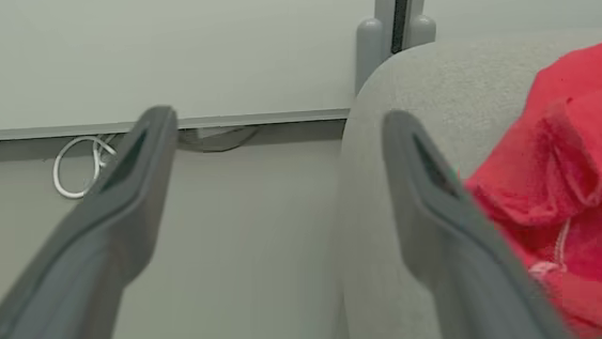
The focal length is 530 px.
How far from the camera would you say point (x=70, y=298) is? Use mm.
That's 70 mm.
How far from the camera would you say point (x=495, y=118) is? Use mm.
That's 371 mm.
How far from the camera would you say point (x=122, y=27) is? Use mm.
That's 736 mm.
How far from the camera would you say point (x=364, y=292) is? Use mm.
That's 405 mm.
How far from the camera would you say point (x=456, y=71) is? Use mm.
That's 433 mm.
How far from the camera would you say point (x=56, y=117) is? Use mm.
That's 831 mm.
